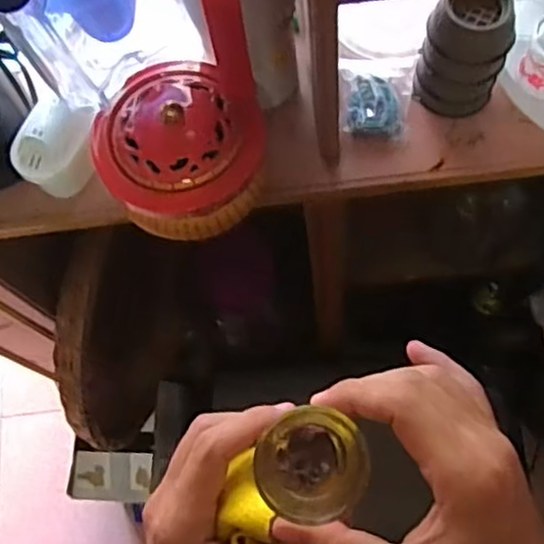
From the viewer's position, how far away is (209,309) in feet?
3.576

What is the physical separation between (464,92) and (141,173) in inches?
11.44

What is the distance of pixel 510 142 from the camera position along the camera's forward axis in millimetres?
599

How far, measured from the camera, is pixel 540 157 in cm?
59.5

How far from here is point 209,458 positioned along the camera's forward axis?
0.323m

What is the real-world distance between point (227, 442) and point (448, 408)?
0.108 meters

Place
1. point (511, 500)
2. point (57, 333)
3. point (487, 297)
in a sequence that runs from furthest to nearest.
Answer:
point (487, 297) > point (57, 333) > point (511, 500)

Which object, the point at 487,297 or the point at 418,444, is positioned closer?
the point at 418,444

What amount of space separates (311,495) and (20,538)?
1.258 metres

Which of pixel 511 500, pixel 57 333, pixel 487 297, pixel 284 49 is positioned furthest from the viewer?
pixel 487 297

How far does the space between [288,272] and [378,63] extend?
48.0 centimetres

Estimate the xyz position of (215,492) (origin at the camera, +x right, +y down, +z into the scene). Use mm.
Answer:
(-27, 108, 327)

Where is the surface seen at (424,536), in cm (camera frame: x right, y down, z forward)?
(6.6, 11.4, 27.9)

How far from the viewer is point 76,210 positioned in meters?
0.651

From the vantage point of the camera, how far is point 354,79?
0.625 m

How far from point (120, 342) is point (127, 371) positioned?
0.059 m

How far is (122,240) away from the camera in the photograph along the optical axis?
1024 millimetres

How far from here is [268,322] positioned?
3.595ft

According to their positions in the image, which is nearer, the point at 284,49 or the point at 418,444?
the point at 418,444

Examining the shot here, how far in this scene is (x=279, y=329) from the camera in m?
1.098

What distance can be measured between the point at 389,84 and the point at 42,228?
35.6cm

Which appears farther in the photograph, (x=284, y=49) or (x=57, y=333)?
(x=57, y=333)

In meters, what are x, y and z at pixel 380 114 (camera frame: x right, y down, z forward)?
(0.101, -0.144, 0.603)
